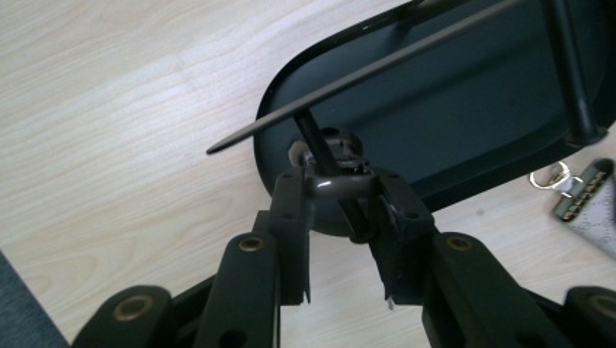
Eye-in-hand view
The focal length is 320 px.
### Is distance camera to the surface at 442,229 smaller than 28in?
yep

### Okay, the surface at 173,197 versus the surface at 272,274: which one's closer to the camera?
surface at 272,274

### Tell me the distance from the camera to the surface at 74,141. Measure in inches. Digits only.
10.0

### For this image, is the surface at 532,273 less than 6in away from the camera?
nope

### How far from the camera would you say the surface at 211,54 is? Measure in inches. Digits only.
9.6

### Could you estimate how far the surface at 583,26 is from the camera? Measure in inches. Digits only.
9.6

